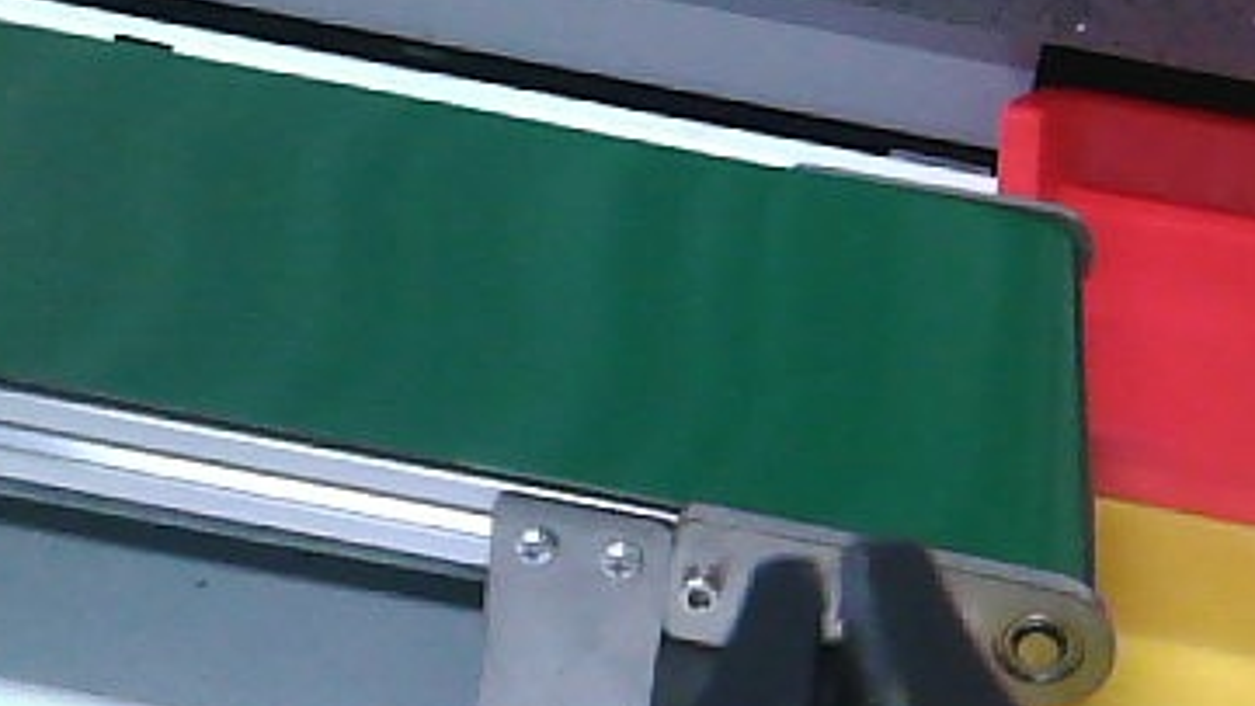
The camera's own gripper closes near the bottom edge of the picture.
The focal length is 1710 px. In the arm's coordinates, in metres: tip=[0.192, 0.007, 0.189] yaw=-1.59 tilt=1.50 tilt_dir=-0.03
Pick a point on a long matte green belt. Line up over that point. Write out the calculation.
Long matte green belt: at (133, 224)
Spot straight below the gripper: below the image
Offset right in the image: about -0.143 m
Offset up in the image: about 0.243 m
Image right, in the arm's axes = (cos(yaw), sin(yaw)) = (cos(-1.59), sin(-1.59)) = (-0.019, -1.000)
Image up, in the arm's axes = (-sin(yaw), cos(yaw)) = (1.000, -0.019)
Move = offset right * image right + offset up * image up = -0.143 * (-0.019, -1.000) + 0.243 * (1.000, -0.019) = (0.246, 0.138) m
New position = tip + move = (0.192, 0.007) + (0.246, 0.138) = (0.438, 0.145) m
Length of the move = sqrt(0.246^2 + 0.138^2) = 0.282 m
Lined up before the move (within 0.02 m)? 0.282 >= 0.02, so no
